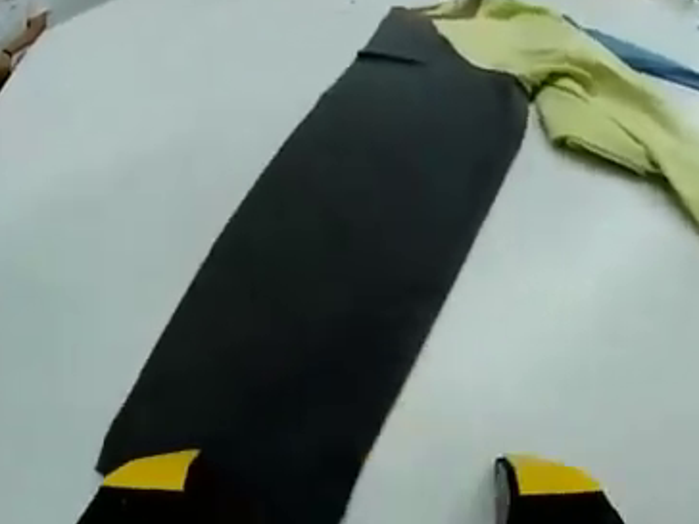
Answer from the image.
**Question:** Locate a yellow garment with one point.
**Answer:** (600,98)

**Question:** Please tell me the depth of the surface at (116,66) as seen from the camera. (Unit: inches) No need to be exact. Digits only.
**Answer:** 14

